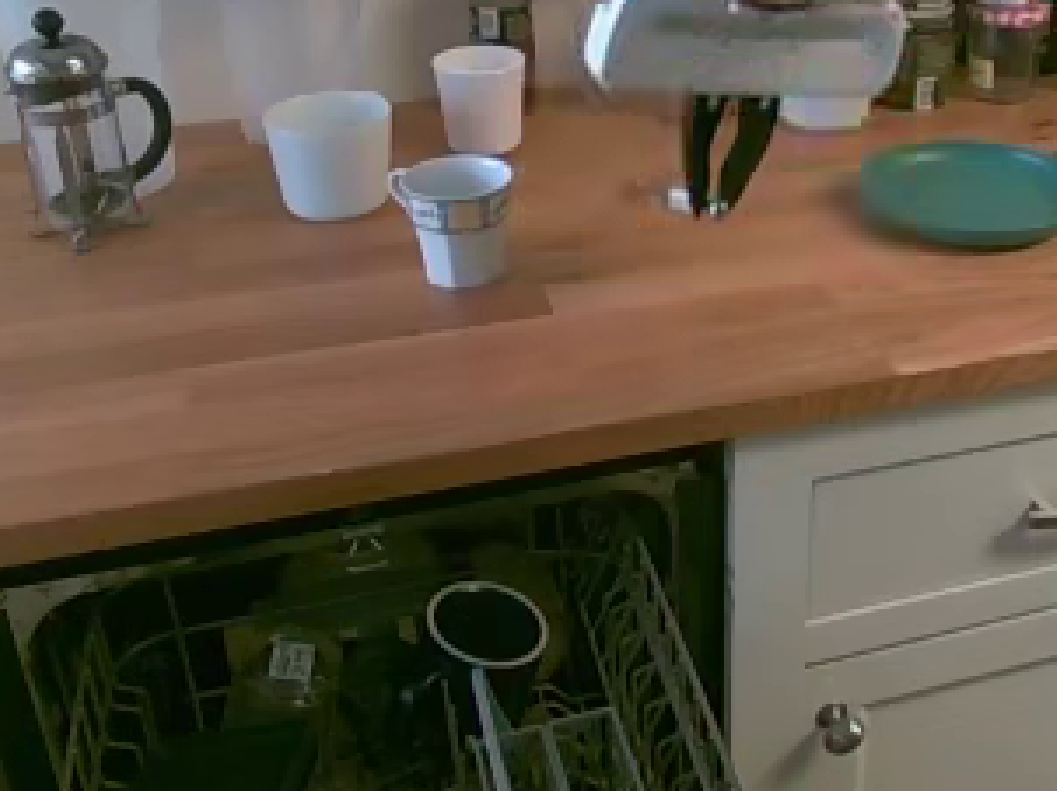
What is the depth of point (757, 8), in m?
0.83
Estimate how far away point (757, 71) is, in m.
0.87
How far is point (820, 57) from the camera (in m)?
0.88
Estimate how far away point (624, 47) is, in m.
0.83
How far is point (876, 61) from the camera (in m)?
0.89
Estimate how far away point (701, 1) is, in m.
0.83
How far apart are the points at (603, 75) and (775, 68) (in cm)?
11.0
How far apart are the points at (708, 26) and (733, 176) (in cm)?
11.7
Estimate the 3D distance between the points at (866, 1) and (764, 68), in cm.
7.4
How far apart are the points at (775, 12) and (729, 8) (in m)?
0.03
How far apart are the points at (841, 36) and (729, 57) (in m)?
0.07
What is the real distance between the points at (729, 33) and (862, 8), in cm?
8.3
